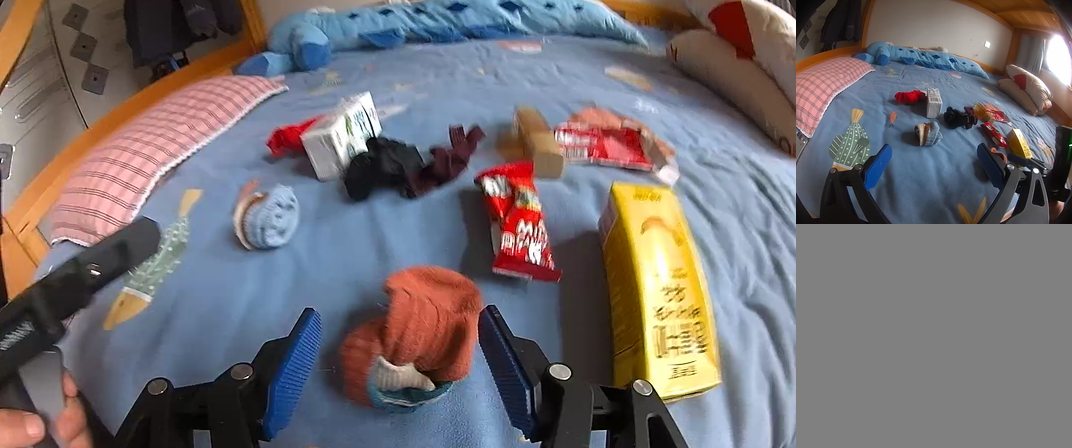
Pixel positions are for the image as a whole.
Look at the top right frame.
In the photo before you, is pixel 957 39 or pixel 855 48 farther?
pixel 957 39

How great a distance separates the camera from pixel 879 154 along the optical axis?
0.084 meters

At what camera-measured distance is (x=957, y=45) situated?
3.512 feet

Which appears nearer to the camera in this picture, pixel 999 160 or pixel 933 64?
pixel 999 160

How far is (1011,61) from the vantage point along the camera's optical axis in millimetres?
1147

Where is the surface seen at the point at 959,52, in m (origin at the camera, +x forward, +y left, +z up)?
(1.123, -0.300, 0.781)

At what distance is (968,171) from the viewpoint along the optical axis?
0.184 m

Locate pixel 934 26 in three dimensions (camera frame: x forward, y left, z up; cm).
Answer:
(89.7, 0.4, 100.5)

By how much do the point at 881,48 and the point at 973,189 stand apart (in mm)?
1093

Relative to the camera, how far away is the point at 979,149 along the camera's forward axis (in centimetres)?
10.4

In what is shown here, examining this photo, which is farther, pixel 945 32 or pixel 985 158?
pixel 945 32

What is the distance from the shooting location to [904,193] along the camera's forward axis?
0.429 ft

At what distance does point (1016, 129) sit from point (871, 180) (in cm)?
36.4

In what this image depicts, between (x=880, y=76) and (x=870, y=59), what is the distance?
430 mm

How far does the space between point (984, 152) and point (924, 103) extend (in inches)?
11.58

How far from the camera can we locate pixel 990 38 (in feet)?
3.368

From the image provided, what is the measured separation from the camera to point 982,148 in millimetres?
97
